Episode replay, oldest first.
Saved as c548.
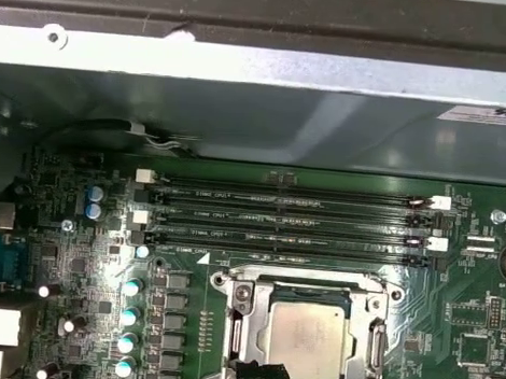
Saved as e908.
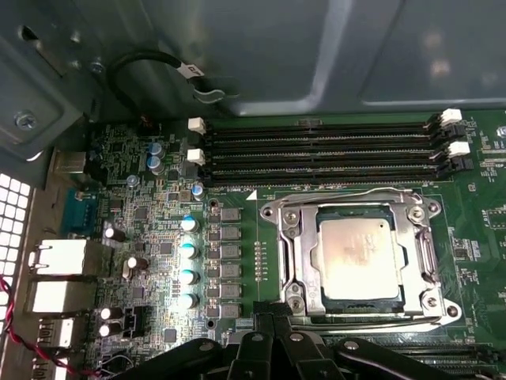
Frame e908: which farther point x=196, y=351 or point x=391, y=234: point x=391, y=234
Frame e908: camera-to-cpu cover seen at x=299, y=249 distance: 0.169 meters
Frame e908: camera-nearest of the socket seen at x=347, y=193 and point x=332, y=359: point x=332, y=359
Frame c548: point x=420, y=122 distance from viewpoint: 0.133 meters
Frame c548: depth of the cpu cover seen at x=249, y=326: 0.214 meters
